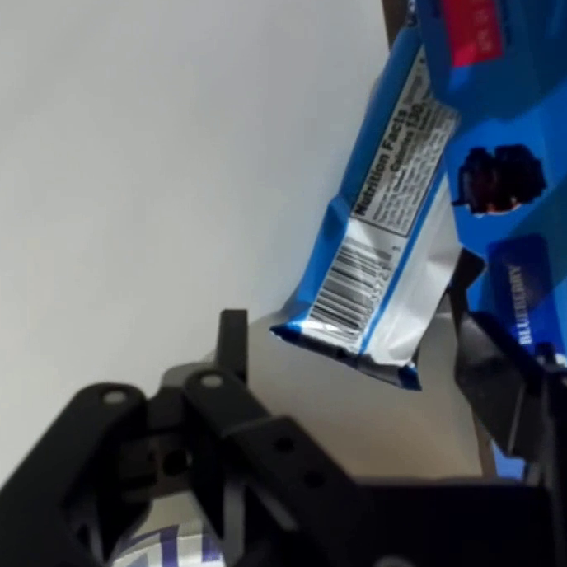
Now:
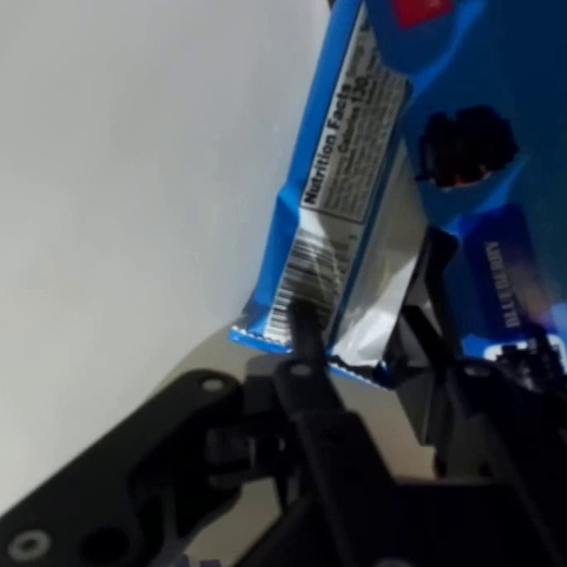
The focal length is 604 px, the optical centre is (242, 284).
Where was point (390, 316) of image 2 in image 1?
[422, 322]
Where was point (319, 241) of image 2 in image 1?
[364, 249]
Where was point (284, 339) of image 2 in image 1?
[320, 335]
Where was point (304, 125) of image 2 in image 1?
[359, 144]
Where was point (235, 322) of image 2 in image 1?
[275, 314]
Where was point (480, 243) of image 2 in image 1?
[504, 266]
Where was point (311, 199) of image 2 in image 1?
[361, 210]
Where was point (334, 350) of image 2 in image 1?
[367, 349]
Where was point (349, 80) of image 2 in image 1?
[405, 106]
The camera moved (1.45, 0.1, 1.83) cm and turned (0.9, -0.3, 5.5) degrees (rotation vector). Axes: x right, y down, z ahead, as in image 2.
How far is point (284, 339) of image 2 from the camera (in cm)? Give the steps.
In image 1: (320, 335)
Lens distortion: small
Without the rotation = (320, 335) rotated by (-0.9, 0.3, -5.5) degrees = (328, 337)
Shift in x = 328 - 284 = 44 px
Pixels from centre = 328 - 242 = 86 px
Depth = (focal length * move right - pixels from centre * move ahead) / shift = (604 * 1.45 - 86 * 1.83) / 44 = (875.8 - 157.38) / 44 = 718.42 / 44 = 16.3 cm
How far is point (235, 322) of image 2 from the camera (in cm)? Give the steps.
In image 1: (275, 314)
Lens distortion: small
Without the rotation = (275, 314) rotated by (-0.9, 0.3, -5.5) degrees = (281, 320)
Shift in x = 281 - 235 = 46 px
Pixels from centre = 281 - 242 = 39 px
Depth = (focal length * move right - pixels from centre * move ahead) / shift = (604 * 1.45 - 39 * 1.83) / 46 = (875.8 - 71.37) / 46 = 804.43 / 46 = 17.5 cm
